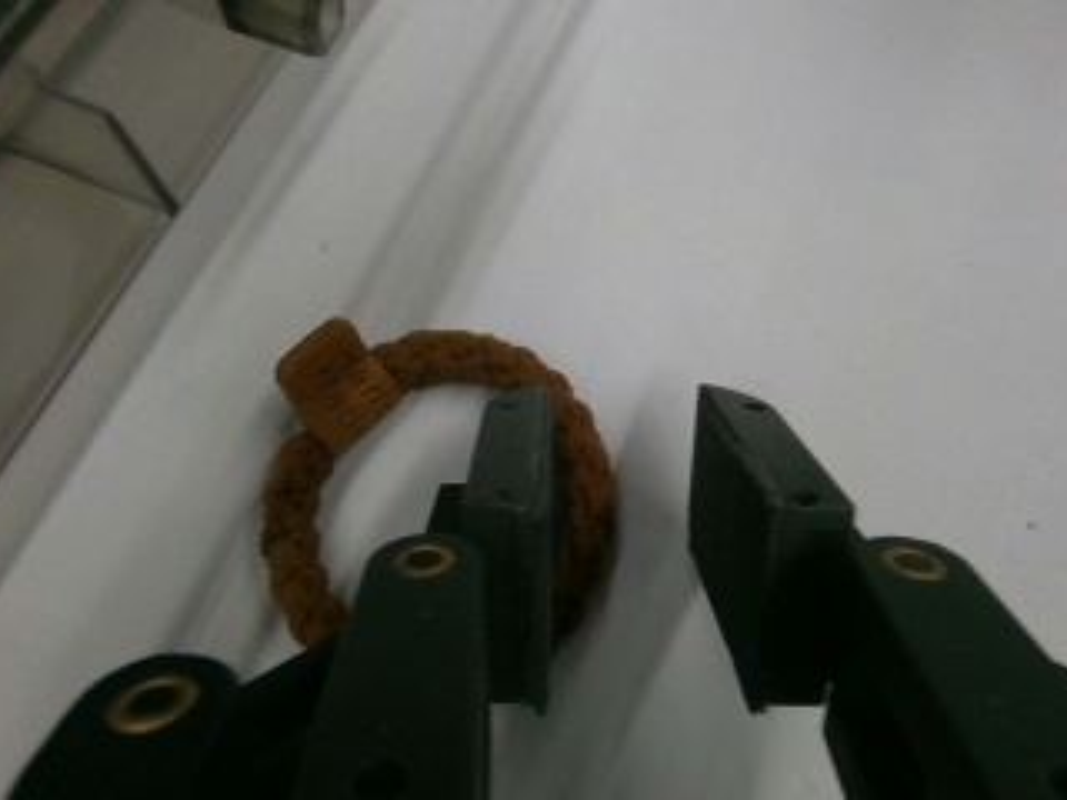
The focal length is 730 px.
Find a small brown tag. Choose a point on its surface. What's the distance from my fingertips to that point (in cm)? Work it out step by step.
Where the fingertips would meet: pixel (622, 448), depth: about 11.4 cm
Small brown tag: pixel (331, 375), depth: about 10.4 cm
Forward = object depth - fingertip depth = 10.4 - 11.4 = -1.0 cm
Right of the fingertips: about -4.3 cm
Down from the fingertips: about -1.1 cm
Distance = sqrt(forward^2 + right^2 + down^2) = sqrt((-1.0)^2 + (-4.3)^2 + (-1.1)^2) = 4.5 cm
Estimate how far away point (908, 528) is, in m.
0.116
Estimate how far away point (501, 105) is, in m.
0.138
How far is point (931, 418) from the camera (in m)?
0.122
